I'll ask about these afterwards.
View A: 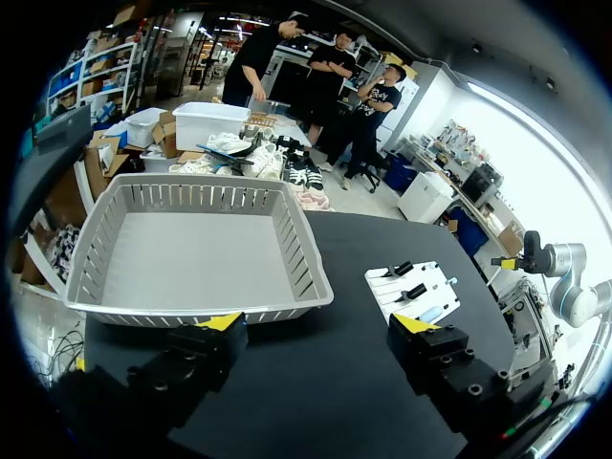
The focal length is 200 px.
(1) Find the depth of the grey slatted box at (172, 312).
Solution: 0.148 m
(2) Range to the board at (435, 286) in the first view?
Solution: 0.442 m
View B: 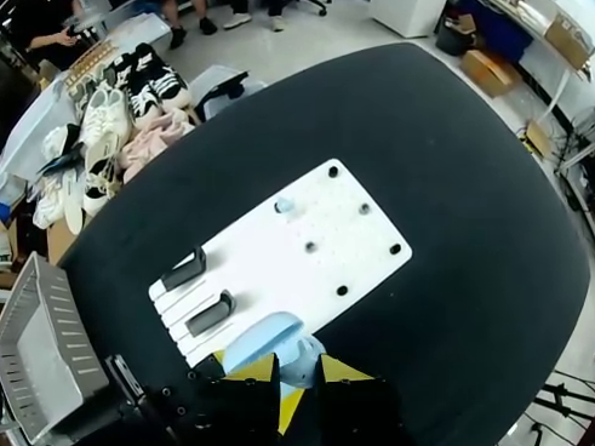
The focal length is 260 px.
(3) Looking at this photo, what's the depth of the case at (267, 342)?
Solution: 0.111 m
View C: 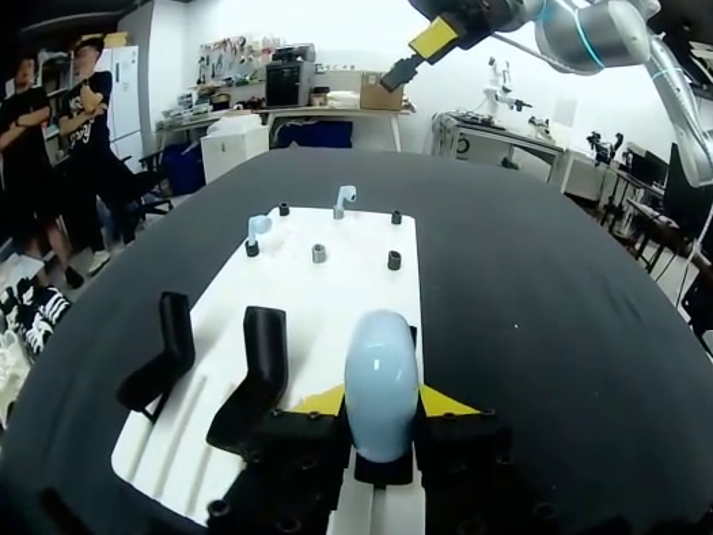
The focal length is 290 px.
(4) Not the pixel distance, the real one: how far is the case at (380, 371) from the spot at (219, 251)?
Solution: 0.233 m
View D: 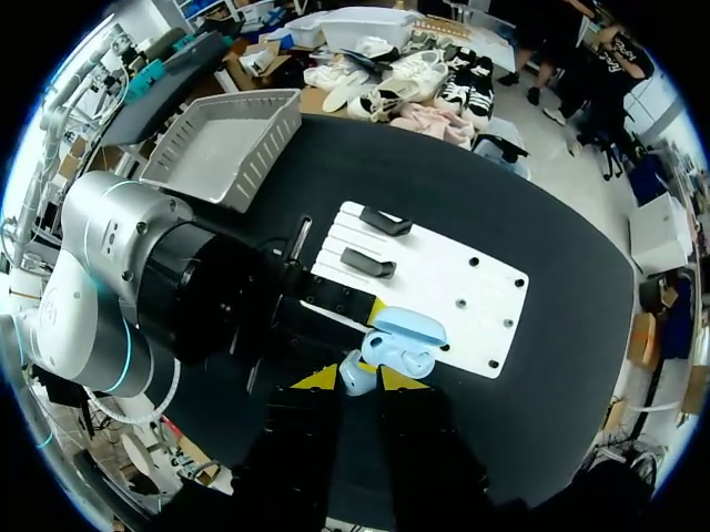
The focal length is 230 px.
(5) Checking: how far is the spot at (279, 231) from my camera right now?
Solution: 0.336 m
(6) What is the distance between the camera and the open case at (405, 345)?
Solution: 0.145 m
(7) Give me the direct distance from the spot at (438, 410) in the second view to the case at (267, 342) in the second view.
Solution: 0.293 m
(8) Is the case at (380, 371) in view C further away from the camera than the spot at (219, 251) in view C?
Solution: No
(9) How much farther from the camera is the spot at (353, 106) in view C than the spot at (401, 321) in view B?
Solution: 1.906 m
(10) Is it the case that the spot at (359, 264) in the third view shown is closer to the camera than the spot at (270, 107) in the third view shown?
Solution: Yes
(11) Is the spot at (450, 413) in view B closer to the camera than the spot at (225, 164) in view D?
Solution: Yes
